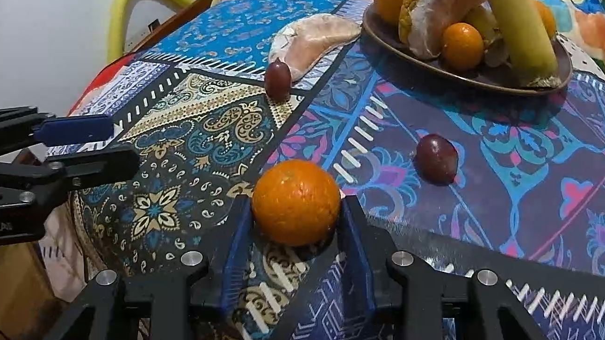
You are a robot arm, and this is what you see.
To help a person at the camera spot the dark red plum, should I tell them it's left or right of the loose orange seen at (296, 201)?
Right
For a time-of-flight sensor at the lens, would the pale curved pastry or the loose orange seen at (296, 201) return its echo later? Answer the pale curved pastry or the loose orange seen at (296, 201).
The pale curved pastry
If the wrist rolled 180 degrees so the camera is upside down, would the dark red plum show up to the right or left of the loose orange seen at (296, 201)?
Left
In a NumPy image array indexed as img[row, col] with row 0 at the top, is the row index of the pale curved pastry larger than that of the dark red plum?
No
